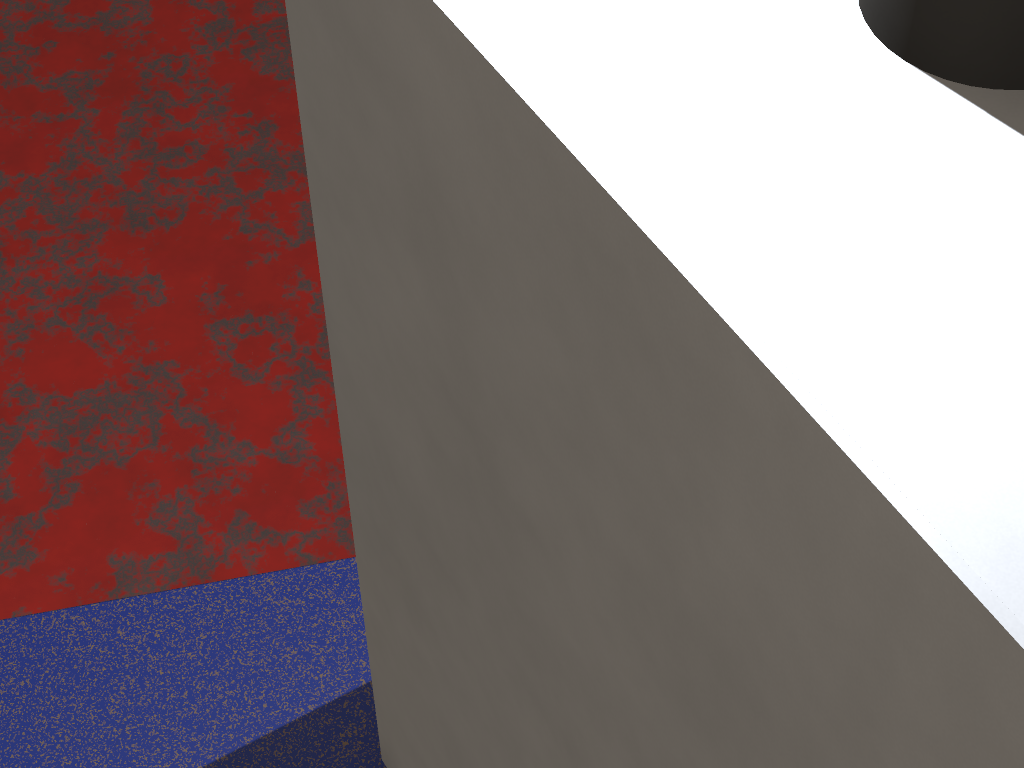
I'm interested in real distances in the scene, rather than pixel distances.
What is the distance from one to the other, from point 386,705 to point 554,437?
42.0 centimetres

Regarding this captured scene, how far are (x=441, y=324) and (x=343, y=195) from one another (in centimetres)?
7.1

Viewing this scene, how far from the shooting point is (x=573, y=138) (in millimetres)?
529

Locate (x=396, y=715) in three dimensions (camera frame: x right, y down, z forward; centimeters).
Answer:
(-5.8, 16.6, 100.3)

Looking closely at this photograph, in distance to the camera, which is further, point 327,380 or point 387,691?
point 327,380

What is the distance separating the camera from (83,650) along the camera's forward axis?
1.130 metres

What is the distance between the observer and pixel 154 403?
82.22 inches

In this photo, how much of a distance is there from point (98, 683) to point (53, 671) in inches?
1.09

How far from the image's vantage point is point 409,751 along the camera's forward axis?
3.319ft

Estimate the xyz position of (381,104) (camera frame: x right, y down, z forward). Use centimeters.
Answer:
(-4.2, -9.0, 64.2)

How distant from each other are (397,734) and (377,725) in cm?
3.7

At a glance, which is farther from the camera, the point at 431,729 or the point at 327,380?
the point at 327,380

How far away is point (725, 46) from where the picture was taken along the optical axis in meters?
0.552

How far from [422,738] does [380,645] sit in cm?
5.0

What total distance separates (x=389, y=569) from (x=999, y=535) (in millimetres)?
477

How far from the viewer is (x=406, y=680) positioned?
95.1 cm

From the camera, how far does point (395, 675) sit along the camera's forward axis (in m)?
0.968

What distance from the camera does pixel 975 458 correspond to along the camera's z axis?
45.8 centimetres

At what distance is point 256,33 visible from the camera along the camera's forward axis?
2.470m

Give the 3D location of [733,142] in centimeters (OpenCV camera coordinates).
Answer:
(5.8, -6.4, 52.7)

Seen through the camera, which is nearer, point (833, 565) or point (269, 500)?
point (833, 565)

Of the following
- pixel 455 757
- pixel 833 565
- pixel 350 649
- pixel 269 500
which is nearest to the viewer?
pixel 833 565

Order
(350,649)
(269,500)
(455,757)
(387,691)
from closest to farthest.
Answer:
(455,757) → (387,691) → (350,649) → (269,500)
